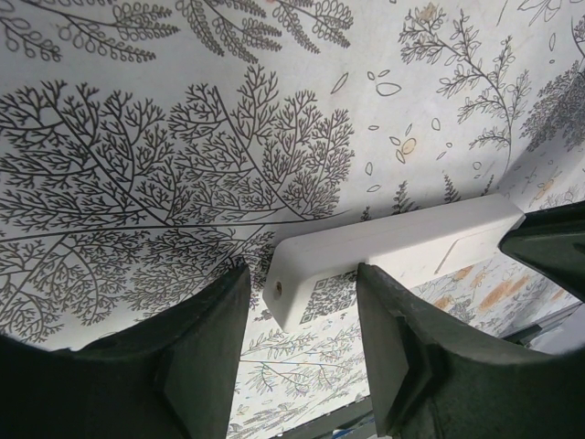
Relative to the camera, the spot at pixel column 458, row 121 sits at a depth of 16.0 cm.
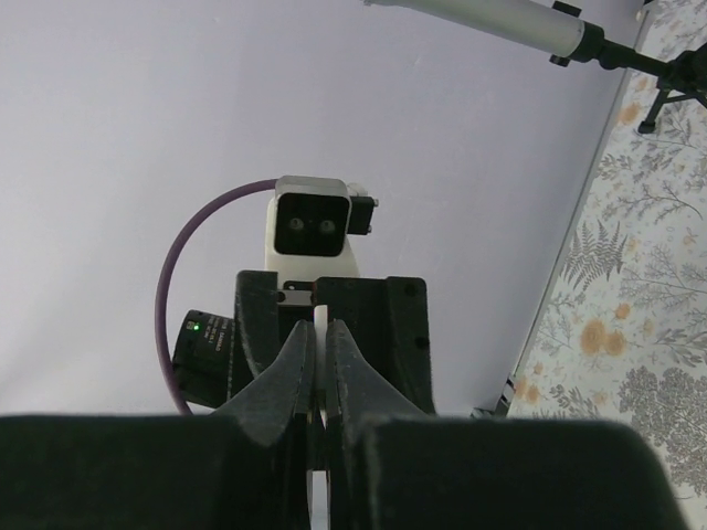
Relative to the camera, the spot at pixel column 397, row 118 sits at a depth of 74.7 cm.
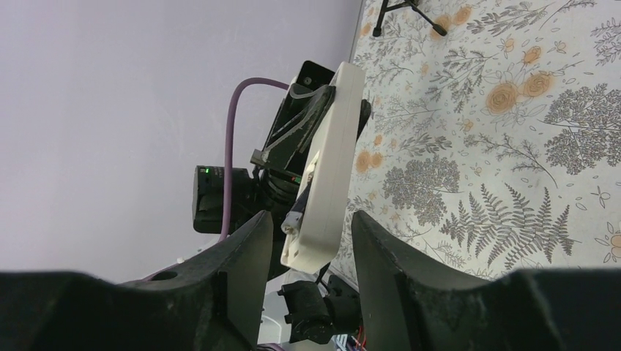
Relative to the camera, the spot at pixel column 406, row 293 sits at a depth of 6.2 cm.
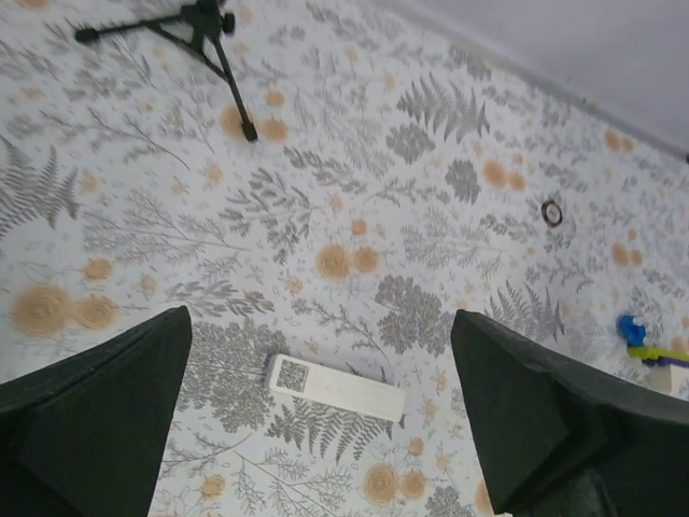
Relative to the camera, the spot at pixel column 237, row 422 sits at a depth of 43.0 cm.
